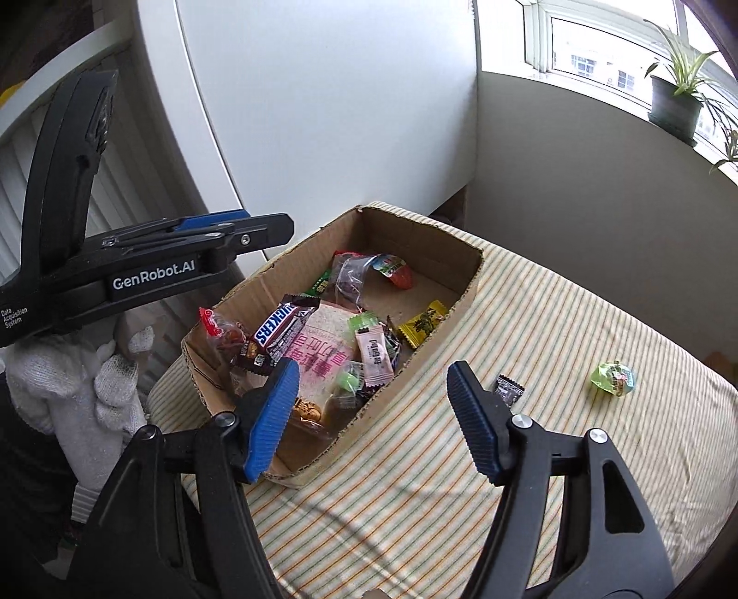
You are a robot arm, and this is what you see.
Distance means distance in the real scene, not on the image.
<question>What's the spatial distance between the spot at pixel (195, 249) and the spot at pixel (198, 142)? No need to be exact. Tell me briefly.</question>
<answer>About 0.20 metres apart.</answer>
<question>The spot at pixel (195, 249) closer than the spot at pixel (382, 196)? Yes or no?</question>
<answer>yes</answer>
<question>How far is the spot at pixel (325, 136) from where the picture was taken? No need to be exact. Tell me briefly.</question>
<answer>Roughly 0.33 metres from the viewpoint.</answer>
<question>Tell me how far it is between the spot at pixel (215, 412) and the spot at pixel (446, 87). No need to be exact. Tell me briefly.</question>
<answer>About 0.64 metres, straight-line.</answer>
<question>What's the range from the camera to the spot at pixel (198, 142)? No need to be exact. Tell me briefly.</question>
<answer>Approximately 0.21 metres.</answer>
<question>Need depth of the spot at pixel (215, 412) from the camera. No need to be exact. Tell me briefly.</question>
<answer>Depth: 0.18 metres.</answer>
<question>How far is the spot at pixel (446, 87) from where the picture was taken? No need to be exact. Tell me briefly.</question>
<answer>Close to 0.45 metres.</answer>
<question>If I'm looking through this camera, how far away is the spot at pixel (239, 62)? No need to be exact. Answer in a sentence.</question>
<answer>It's 0.20 metres away.</answer>
